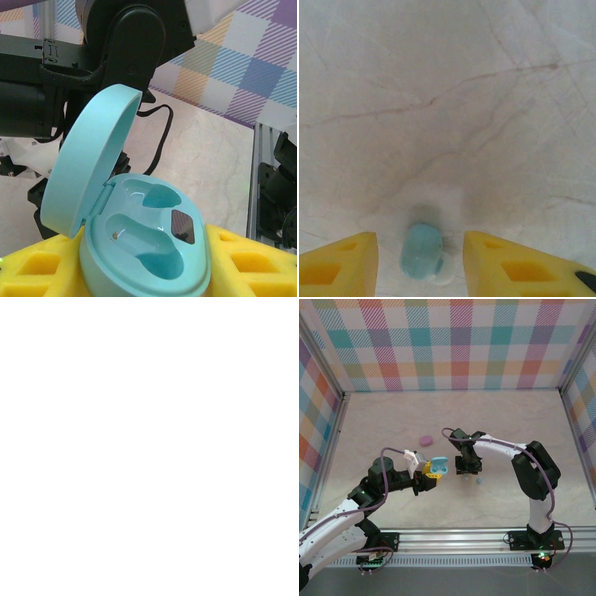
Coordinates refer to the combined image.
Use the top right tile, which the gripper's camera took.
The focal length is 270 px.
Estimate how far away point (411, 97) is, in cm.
8.4
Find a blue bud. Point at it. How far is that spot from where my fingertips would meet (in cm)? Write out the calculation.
Where the fingertips would meet: pixel (419, 245), depth ~ 9.3 cm
Blue bud: pixel (422, 251), depth ~ 9.7 cm
Forward = object depth - fingertip depth = 9.7 - 9.3 = 0.4 cm
Right of the fingertips ~ 0.1 cm
Down from the fingertips ~ 0.4 cm
Distance = sqrt(forward**2 + right**2 + down**2) = sqrt(0.4**2 + 0.1**2 + 0.4**2) = 0.6 cm
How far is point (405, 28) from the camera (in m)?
0.076
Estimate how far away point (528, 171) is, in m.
0.090
